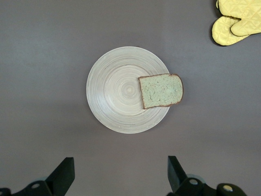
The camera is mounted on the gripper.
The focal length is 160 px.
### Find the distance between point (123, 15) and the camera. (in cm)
55.0 centimeters.

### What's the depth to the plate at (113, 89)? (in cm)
57.5 centimeters.

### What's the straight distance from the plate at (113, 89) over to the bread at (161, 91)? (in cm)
17.1 centimeters.

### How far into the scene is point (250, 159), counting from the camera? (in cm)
60.4 centimeters.

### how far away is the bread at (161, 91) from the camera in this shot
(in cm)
53.0 centimeters.

